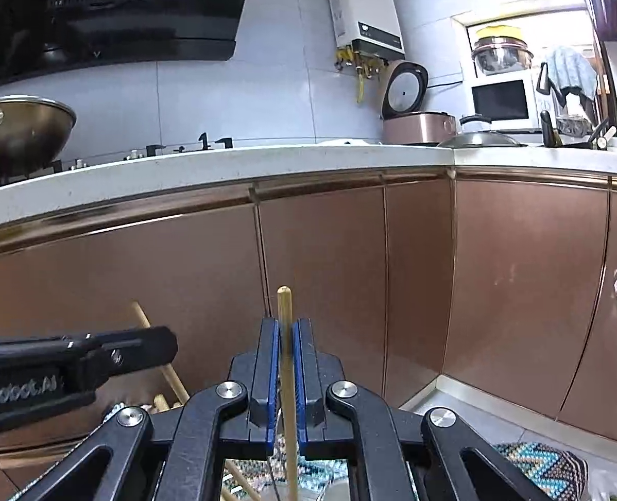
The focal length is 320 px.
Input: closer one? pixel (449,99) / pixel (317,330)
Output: Of pixel (449,99) and pixel (317,330), the camera is closer to pixel (317,330).
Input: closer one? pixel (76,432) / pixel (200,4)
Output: Of pixel (76,432) and pixel (200,4), the camera is closer to pixel (76,432).
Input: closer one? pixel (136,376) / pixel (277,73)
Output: Of pixel (136,376) and pixel (277,73), the camera is closer to pixel (136,376).
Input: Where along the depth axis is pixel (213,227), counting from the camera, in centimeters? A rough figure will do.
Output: Pixel (213,227) appears at a camera distance of 43 centimetres.
